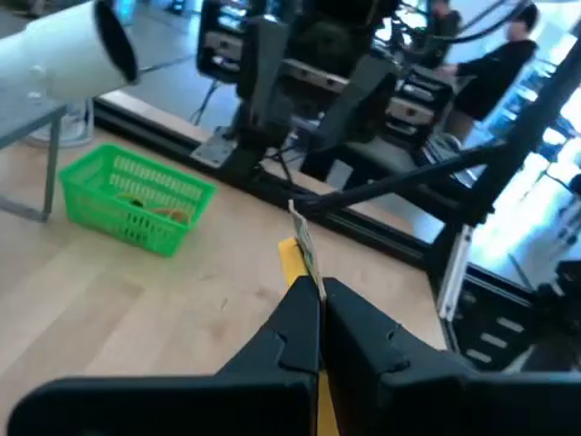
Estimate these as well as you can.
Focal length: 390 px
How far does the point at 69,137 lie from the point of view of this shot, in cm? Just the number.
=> 55.5
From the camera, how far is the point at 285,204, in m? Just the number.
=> 0.653
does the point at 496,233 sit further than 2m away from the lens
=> yes
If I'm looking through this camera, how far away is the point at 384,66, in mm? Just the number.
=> 253
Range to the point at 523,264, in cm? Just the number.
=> 313.0
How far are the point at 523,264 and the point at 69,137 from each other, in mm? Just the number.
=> 3401
